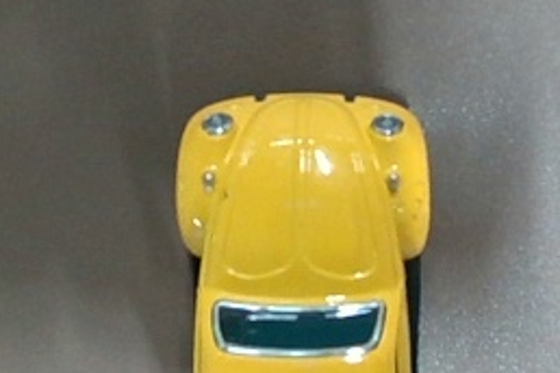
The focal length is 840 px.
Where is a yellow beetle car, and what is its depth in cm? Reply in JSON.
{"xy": [300, 185], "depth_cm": 13.9}
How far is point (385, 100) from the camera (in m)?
0.165
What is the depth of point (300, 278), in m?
0.136
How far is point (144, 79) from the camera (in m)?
0.164
